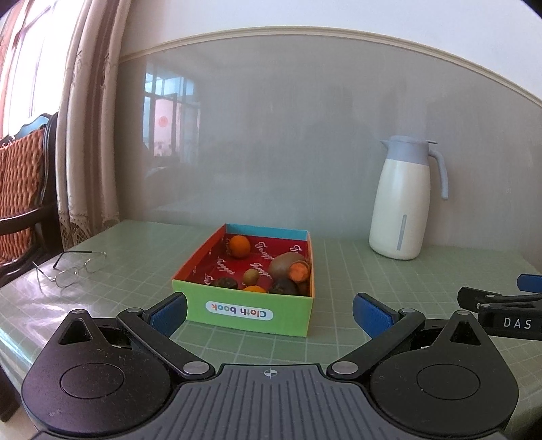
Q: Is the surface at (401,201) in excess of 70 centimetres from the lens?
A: nope
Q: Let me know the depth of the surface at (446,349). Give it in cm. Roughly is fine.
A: approximately 6 centimetres
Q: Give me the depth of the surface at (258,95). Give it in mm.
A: approximately 562 millimetres
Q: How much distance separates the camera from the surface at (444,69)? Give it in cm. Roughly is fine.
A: approximately 44 centimetres
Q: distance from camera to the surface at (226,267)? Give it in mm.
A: approximately 436 millimetres
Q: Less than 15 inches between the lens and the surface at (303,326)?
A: yep
